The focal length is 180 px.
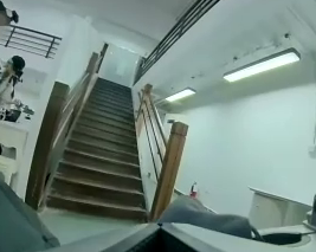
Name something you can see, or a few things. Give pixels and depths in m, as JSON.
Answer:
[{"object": "staircase", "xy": [88, 162], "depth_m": 2.380}]

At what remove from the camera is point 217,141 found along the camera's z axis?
333.4cm

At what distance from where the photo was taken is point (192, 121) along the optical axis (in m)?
4.332

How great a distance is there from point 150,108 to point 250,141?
74.69 inches

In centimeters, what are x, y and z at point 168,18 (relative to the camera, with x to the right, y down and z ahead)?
(38.1, -387.0, 590.3)

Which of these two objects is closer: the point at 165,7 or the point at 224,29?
the point at 224,29

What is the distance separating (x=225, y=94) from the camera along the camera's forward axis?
11.324 feet

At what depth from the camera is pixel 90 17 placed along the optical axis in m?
5.549

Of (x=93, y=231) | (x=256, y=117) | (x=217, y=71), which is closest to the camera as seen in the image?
(x=93, y=231)

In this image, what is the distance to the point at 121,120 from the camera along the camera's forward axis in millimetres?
3810

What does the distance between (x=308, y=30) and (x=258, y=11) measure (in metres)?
0.696

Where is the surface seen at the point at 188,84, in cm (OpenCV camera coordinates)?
(71.5, -97.0, 409.1)

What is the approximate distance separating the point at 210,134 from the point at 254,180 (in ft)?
4.733

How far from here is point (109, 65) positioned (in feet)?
21.446

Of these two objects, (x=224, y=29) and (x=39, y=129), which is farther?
(x=224, y=29)

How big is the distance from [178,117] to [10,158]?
163.95 inches

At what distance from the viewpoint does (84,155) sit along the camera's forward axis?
2451 millimetres

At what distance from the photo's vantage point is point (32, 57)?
4876 millimetres
